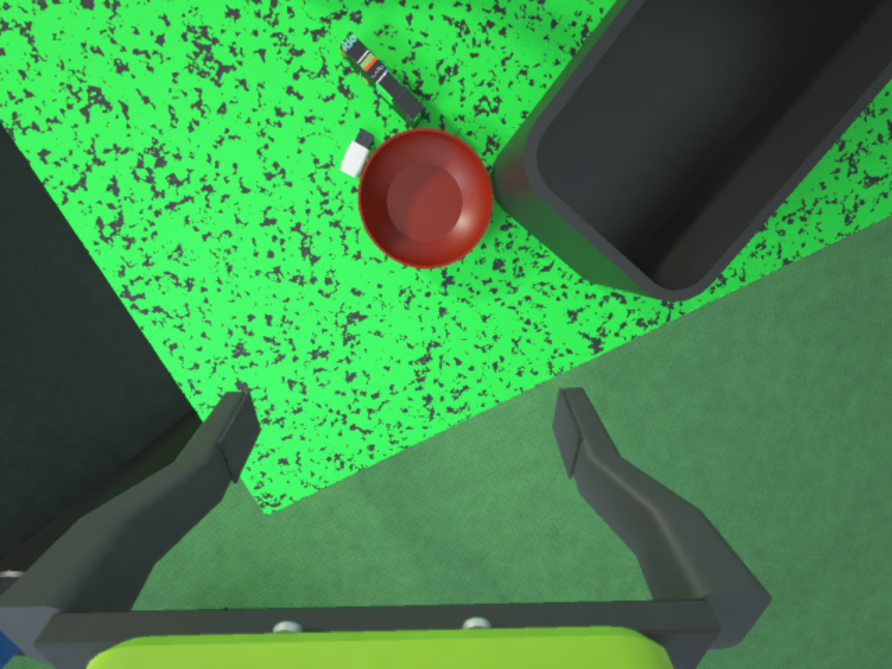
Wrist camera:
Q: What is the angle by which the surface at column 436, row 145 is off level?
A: Approximately 47 degrees
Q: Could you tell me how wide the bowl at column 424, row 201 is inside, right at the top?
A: Approximately 10.0 centimetres
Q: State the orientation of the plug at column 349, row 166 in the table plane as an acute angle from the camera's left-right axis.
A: Approximately 62 degrees
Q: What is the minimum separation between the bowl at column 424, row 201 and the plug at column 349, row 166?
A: Approximately 1.4 centimetres
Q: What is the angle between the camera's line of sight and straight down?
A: Approximately 13 degrees
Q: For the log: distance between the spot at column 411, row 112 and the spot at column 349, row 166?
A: Approximately 6.4 centimetres
